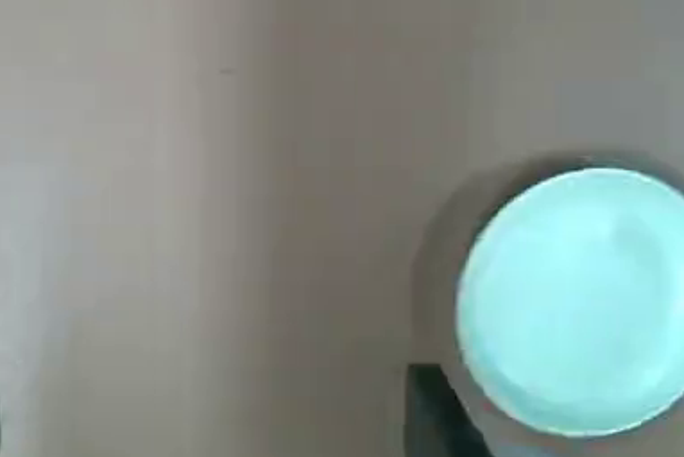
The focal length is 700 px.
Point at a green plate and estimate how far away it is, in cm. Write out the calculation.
Location: (588, 300)
Edges: (590, 167), (590, 436)
Size in pixels = 436 - 167 = 269 px
Real size: about 20.0 cm
Distance from the camera = focal length * real size / size in pixels = 700 * 20.0 / 269 = 52.0 cm
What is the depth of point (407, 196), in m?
0.502
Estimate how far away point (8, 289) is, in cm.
49.4
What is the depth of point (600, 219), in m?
0.505
